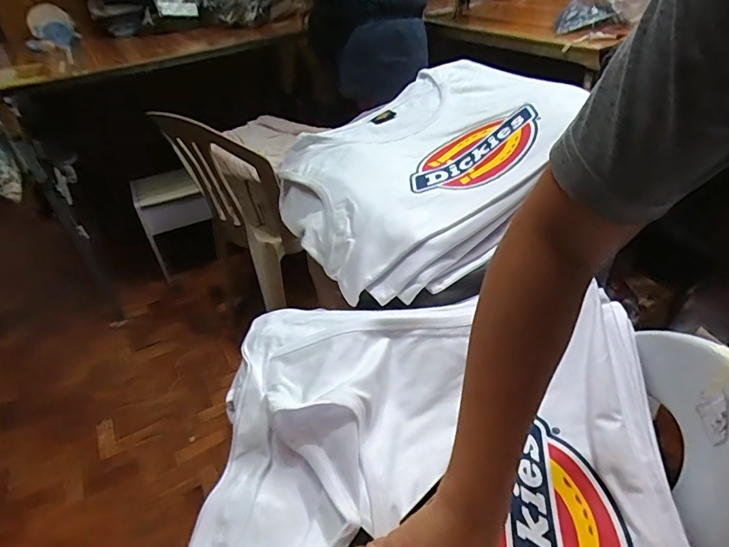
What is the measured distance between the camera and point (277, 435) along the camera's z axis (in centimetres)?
41.9

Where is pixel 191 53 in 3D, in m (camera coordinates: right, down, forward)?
(-0.519, -0.662, 1.379)

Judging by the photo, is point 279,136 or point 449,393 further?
point 279,136

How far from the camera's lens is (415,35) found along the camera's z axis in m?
1.171

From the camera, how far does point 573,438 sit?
1.364ft

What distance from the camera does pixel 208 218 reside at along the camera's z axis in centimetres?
177.7

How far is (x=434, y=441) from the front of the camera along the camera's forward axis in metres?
0.427

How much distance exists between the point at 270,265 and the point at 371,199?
84.6 centimetres

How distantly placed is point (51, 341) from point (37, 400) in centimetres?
30.1

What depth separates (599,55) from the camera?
93.9cm

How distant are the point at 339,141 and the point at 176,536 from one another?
998mm

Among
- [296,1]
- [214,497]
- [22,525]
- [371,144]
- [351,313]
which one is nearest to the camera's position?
[214,497]

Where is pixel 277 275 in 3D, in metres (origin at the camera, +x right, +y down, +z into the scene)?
(-0.274, 0.008, 1.452)

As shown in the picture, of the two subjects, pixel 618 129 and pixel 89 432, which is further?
pixel 89 432

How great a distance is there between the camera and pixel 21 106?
4.489 ft

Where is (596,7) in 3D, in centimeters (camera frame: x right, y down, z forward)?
(52.6, -60.3, 104.1)

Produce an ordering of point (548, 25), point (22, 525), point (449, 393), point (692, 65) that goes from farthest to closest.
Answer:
point (548, 25) → point (22, 525) → point (449, 393) → point (692, 65)

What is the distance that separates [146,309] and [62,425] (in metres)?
0.527

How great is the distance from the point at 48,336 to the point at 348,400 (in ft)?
5.603

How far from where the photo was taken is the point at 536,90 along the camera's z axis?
2.292 ft

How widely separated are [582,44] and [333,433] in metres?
0.989

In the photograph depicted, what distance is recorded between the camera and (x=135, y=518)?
43.99 inches

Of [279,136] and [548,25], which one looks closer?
[279,136]
